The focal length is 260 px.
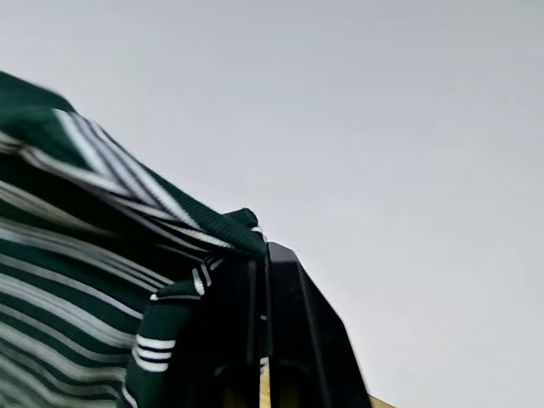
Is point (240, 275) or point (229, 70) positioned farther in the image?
point (229, 70)

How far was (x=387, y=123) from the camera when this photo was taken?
0.409m

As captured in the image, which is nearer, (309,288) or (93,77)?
(309,288)

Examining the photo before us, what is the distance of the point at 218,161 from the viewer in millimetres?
508

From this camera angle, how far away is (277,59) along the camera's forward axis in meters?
0.440

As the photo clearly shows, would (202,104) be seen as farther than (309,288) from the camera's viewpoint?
Yes

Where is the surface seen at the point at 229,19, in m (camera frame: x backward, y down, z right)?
(-0.447, -0.344, -0.071)

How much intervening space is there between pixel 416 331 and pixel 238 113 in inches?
20.27

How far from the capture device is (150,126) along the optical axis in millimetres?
527

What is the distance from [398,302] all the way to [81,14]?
2.678 feet

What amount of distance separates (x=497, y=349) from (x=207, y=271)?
1.938 ft

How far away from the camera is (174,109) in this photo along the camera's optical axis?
1.669ft

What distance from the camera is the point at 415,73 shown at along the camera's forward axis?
1.267 ft

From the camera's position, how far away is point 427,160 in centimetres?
40.2

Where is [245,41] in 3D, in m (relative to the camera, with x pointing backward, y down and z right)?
(-0.447, -0.308, -0.044)

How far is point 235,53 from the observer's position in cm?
45.5

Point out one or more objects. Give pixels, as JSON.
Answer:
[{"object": "T-shirt", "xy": [76, 247]}]
